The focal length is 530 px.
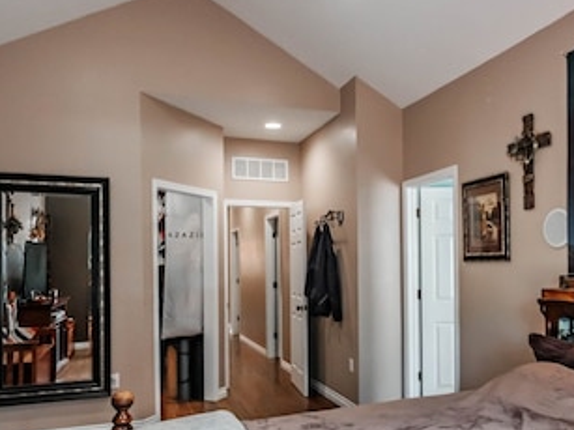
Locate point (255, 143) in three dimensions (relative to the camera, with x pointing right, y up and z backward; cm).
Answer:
(-29, 74, -579)

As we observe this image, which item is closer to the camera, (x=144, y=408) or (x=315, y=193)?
(x=144, y=408)

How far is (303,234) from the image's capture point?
560cm

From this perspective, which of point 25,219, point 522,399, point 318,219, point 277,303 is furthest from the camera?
point 277,303

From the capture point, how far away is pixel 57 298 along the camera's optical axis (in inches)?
164

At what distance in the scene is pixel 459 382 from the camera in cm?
370

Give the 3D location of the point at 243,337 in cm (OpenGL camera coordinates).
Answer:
(-64, -199, -861)

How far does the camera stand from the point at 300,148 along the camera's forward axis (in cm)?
590

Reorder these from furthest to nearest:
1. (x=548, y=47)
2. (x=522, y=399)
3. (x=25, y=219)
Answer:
1. (x=25, y=219)
2. (x=548, y=47)
3. (x=522, y=399)

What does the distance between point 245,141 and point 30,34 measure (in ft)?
7.02

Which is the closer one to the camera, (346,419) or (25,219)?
(346,419)

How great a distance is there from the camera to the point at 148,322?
435 cm

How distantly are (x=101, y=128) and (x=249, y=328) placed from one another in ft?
15.6

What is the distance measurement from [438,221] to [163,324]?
259 cm

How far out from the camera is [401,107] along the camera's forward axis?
4.58 m

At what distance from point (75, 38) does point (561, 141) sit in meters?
3.52

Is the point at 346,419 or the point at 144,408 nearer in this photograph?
the point at 346,419

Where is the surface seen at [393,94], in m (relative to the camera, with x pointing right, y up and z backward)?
(0.92, 1.00, -4.45)

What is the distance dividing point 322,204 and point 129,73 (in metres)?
1.98

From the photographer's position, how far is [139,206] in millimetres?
4343

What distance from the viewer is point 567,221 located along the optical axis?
2.71 m

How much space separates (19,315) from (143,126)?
166 cm

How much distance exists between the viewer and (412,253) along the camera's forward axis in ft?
14.4
